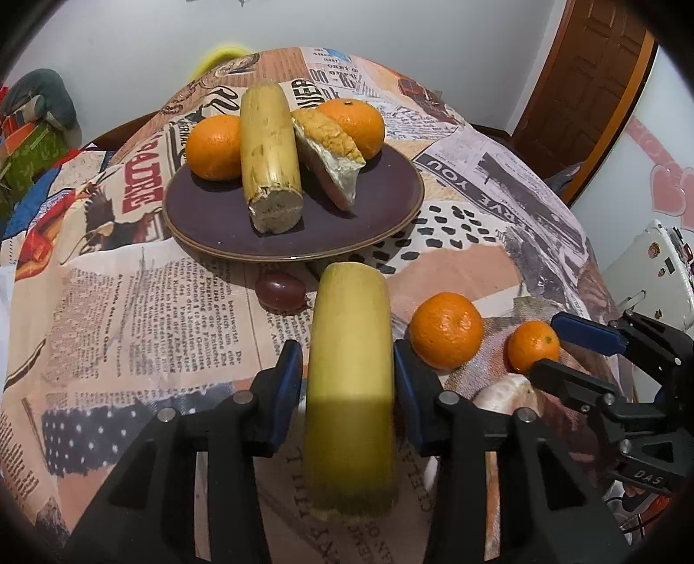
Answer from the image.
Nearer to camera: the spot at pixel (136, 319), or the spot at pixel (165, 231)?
The spot at pixel (136, 319).

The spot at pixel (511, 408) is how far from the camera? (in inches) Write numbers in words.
Four inches.

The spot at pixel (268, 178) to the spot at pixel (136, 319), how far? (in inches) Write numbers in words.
Four inches.

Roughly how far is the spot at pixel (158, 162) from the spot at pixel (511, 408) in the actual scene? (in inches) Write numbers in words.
Thirteen inches.

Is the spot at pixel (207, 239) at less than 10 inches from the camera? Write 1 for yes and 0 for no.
1

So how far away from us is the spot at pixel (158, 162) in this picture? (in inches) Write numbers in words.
Eight inches.

